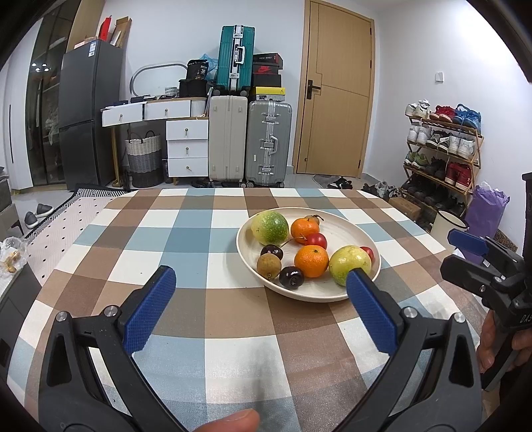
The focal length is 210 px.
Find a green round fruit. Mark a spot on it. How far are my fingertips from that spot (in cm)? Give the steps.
Where the fingertips would meet: pixel (260, 262), depth ≈ 13.1 cm
Green round fruit: pixel (268, 225), depth ≈ 26.7 cm
Ahead = object depth − fingertip depth = 26.7 − 13.1 = 13.6 cm
Right of the fingertips ≈ 1.1 cm
Down from the fingertips ≈ -1.2 cm
Straight-line distance = √(ahead² + right² + down²) = √(13.6² + 1.1² + (-1.2)²) = 13.7 cm
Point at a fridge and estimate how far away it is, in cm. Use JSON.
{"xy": [93, 153], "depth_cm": 141.5}
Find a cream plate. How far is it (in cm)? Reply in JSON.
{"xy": [340, 233], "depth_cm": 32.4}
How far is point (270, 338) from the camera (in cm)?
16.2
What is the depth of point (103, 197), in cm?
142.7
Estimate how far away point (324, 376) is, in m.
0.124
